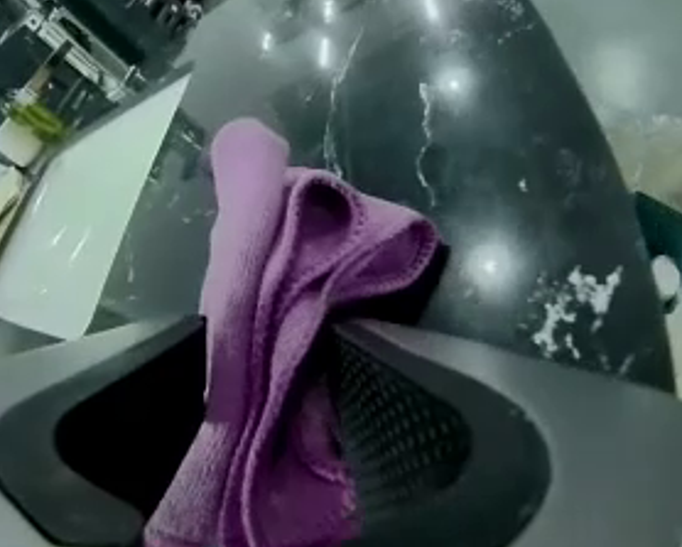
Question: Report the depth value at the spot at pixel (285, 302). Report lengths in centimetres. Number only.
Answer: 10.9

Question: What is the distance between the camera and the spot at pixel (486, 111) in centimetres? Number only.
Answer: 12.1

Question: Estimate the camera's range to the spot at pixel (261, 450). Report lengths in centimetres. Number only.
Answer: 10.9

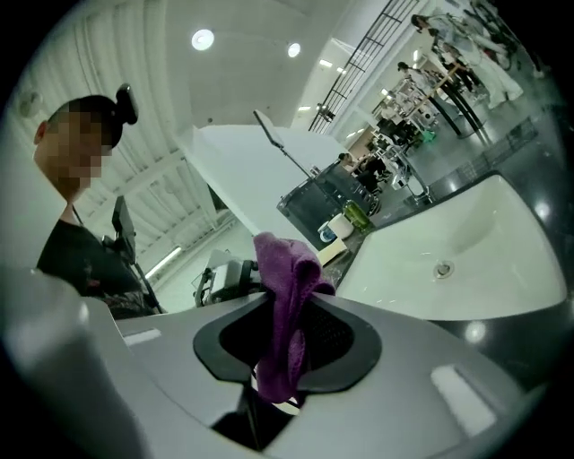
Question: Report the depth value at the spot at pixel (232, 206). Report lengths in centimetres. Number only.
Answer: 104.6

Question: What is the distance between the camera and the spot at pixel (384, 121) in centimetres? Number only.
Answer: 249.5

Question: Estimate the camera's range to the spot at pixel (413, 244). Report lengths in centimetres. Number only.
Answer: 24.7

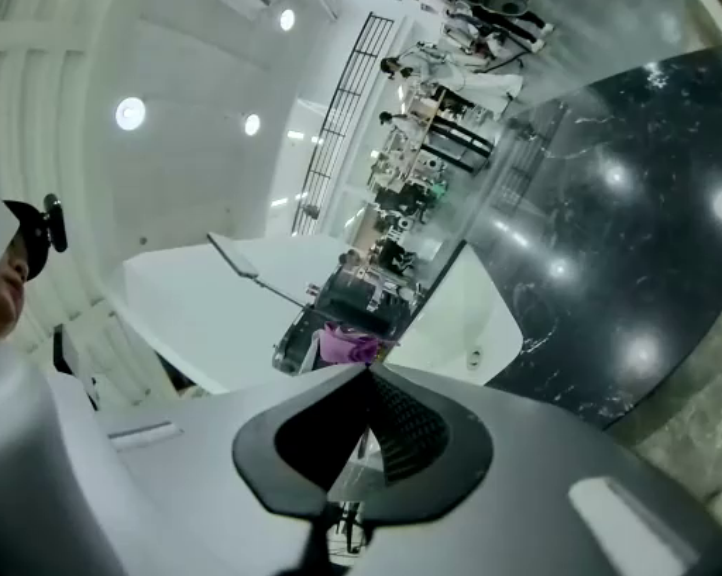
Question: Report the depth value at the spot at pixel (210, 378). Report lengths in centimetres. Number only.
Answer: 92.1

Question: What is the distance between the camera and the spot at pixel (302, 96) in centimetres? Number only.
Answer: 439.5

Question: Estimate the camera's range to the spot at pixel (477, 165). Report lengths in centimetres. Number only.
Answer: 204.4

